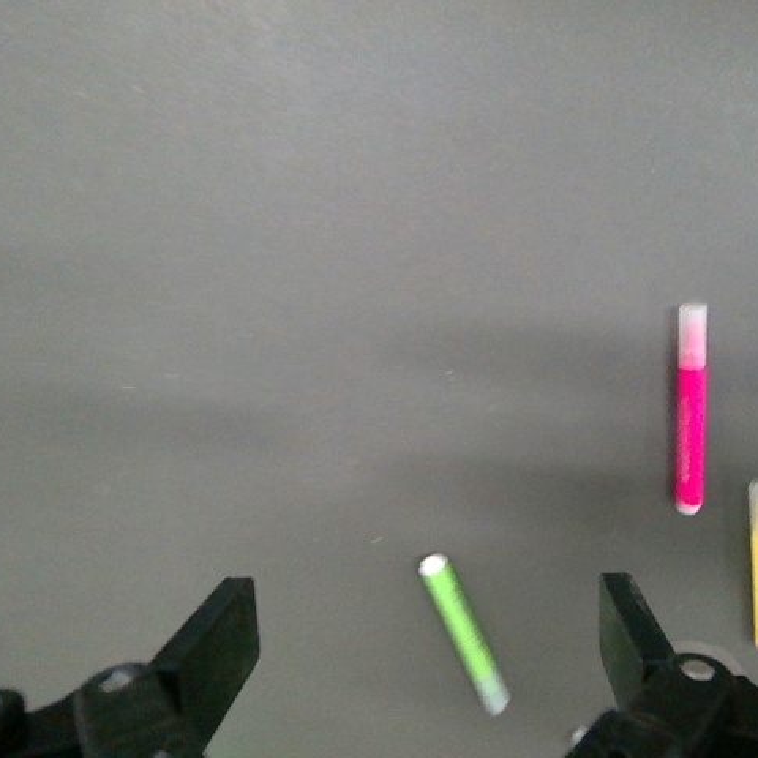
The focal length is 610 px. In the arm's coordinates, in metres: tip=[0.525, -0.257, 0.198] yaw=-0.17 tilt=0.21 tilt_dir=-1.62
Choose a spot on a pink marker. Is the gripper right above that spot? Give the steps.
Pink marker: pixel (690, 435)
Spot straight below the gripper: (441, 388)
Offset right in the image: about 0.150 m
Offset up in the image: about -0.033 m
Image right, in the arm's axes = (cos(yaw), sin(yaw)) = (cos(-0.17), sin(-0.17)) = (0.986, -0.169)
Image up, in the arm's axes = (-sin(yaw), cos(yaw)) = (0.169, 0.986)
Move = offset right * image right + offset up * image up = 0.150 * (0.986, -0.169) + (-0.033) * (0.169, 0.986) = (0.142, -0.058) m
Goal = tip + move = (0.525, -0.257) + (0.142, -0.058) = (0.667, -0.315) m
Distance to move = sqrt(0.142^2 + (-0.058)^2) = 0.153 m
Lined up (within 0.02 m)? 0.153 >= 0.02, so no
